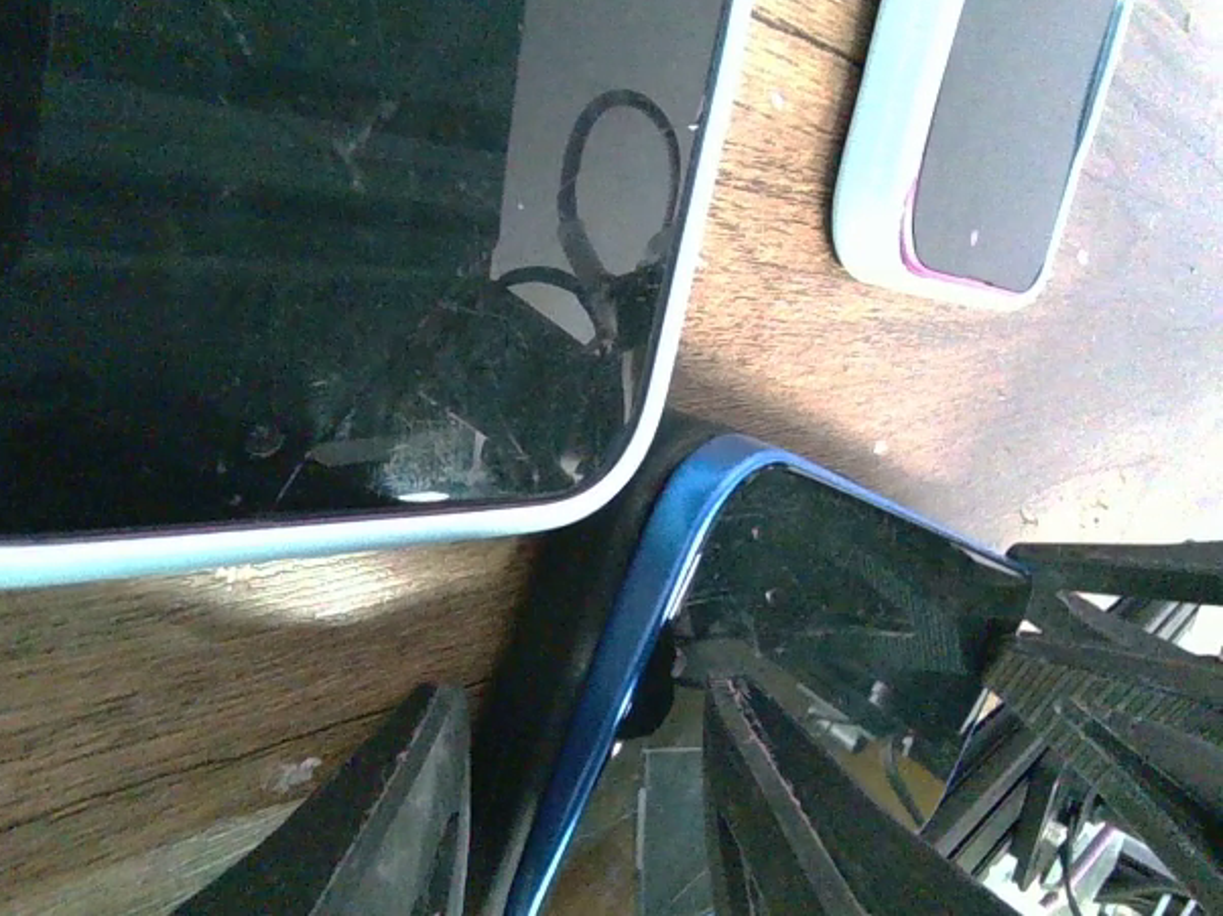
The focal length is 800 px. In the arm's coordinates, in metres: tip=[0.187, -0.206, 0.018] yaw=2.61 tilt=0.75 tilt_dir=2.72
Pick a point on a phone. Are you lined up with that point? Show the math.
Phone: pixel (1000, 33)
Spot straight below the gripper: (586, 725)
Gap right in the image ≈ 0.087 m
Gap up in the image ≈ 0.080 m
Image right, in the arm's axes = (cos(yaw), sin(yaw)) = (cos(2.61), sin(2.61)) = (-0.862, 0.507)
Image up, in the arm's axes = (-sin(yaw), cos(yaw)) = (-0.507, -0.862)
Move = gap right × image right + gap up × image up = 0.087 × (-0.862, 0.507) + 0.080 × (-0.507, -0.862) = (-0.116, -0.025) m
New position = tip + move = (0.187, -0.206) + (-0.116, -0.025) = (0.071, -0.231) m
Length of the move = √((-0.116)² + (-0.025)²) = 0.119 m
Lined up (within 0.02 m)? 0.119 ≥ 0.02, so no
